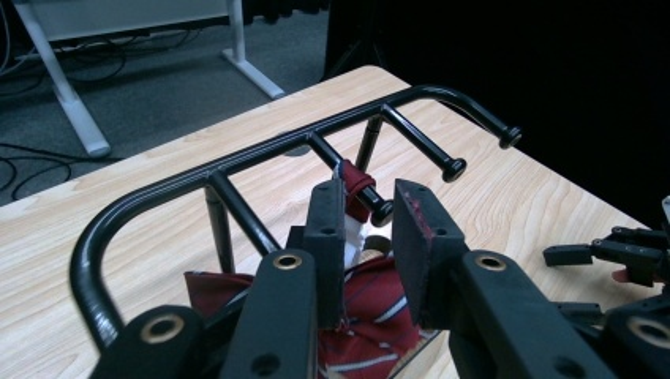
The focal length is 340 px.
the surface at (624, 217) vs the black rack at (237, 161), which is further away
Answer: surface at (624, 217)
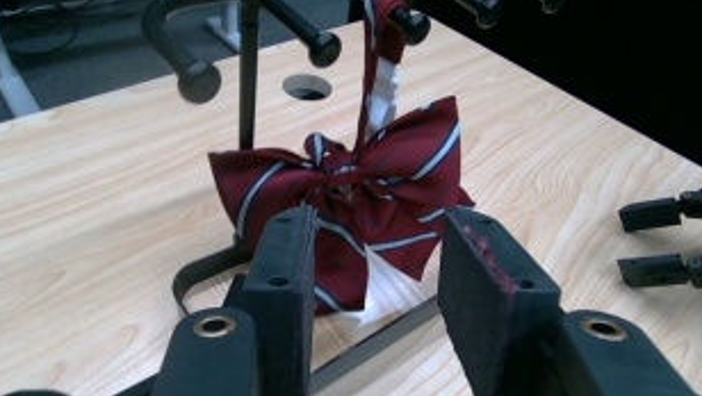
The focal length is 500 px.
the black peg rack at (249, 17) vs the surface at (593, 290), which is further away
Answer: surface at (593, 290)
